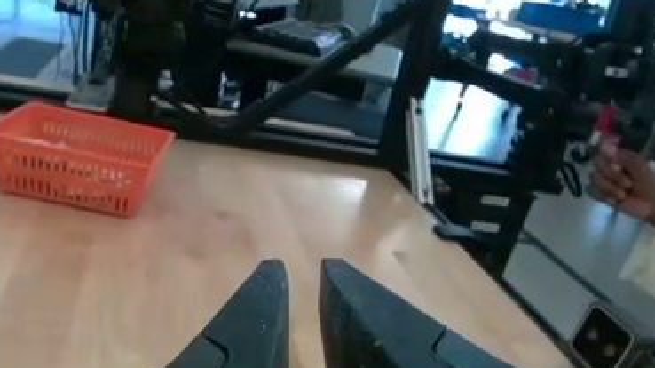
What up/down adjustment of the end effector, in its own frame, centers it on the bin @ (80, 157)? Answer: 9.3 cm down
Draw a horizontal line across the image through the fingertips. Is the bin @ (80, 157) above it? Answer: yes
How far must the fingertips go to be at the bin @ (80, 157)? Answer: approx. 40.1 cm
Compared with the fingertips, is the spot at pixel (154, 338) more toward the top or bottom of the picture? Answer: bottom
